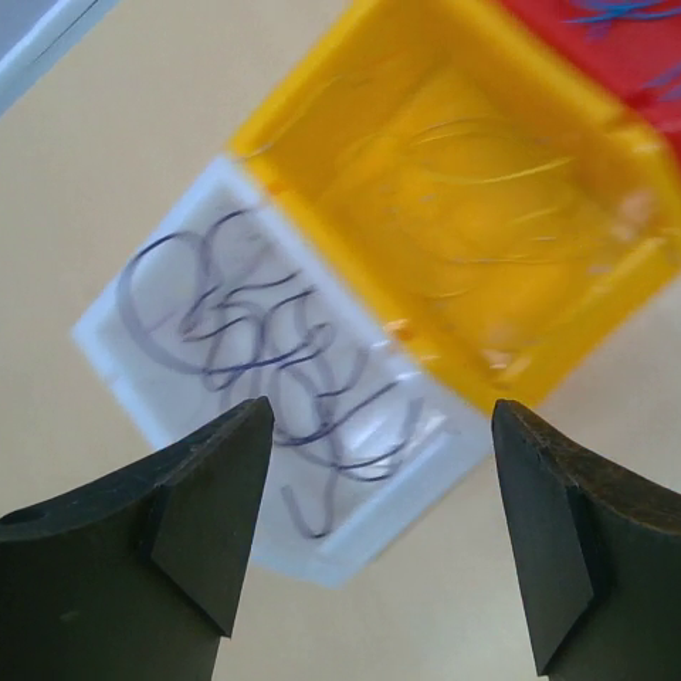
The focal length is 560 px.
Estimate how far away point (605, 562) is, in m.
0.071
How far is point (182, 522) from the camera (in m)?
0.091
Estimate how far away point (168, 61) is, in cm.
35.5
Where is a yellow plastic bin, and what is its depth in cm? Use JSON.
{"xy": [491, 202], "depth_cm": 28.7}
